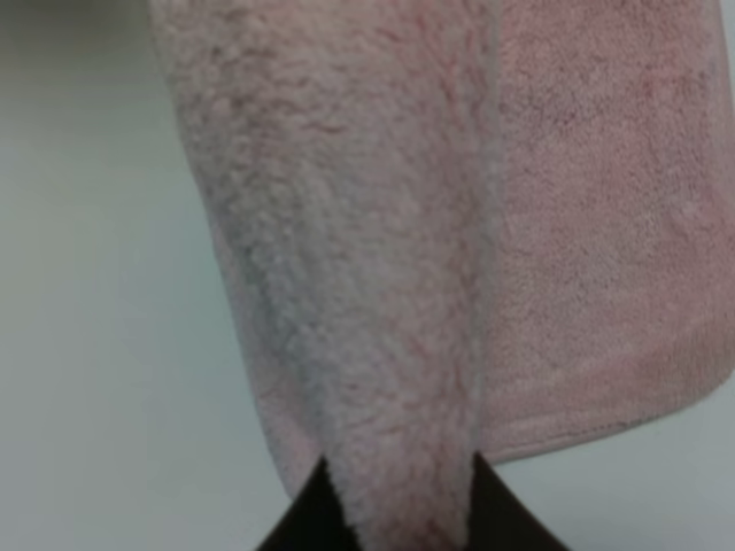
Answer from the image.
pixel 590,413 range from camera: 21.6 centimetres.
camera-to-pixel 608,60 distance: 20.1 centimetres.
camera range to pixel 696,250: 21.0 centimetres.
